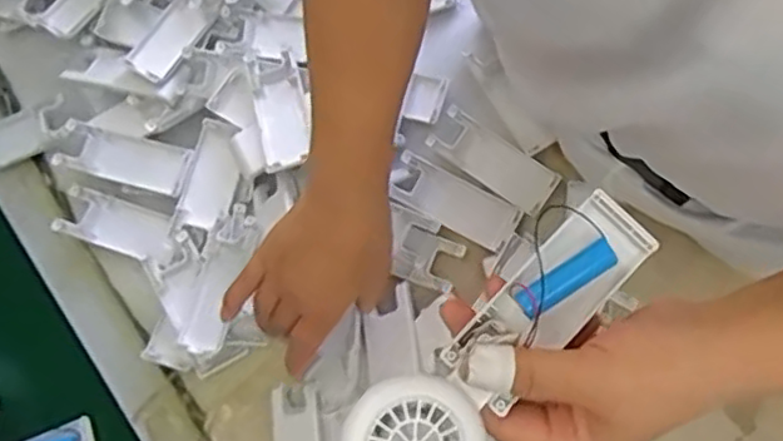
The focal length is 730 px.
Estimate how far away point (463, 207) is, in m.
0.568
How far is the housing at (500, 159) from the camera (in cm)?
58.7
